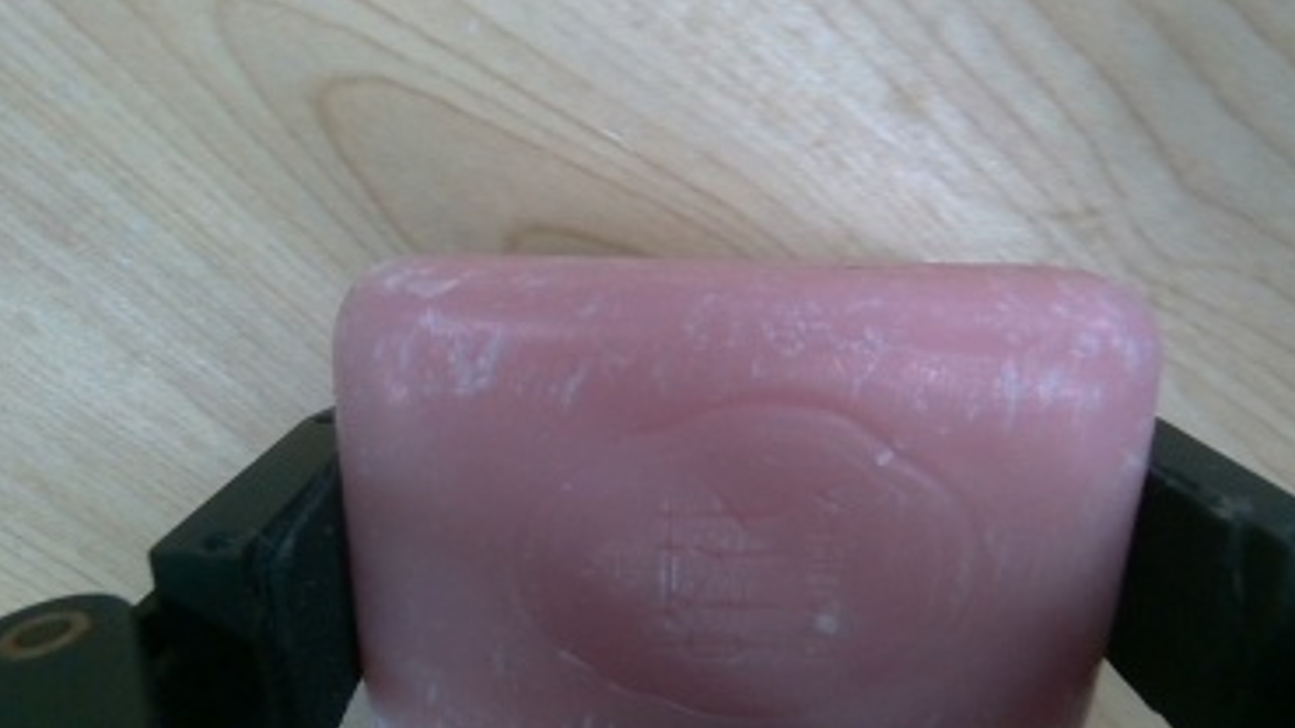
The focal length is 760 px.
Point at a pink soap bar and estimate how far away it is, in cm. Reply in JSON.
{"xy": [743, 488], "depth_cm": 6.8}
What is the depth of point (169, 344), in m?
0.104
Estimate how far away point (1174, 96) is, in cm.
9.9
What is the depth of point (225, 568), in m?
0.061
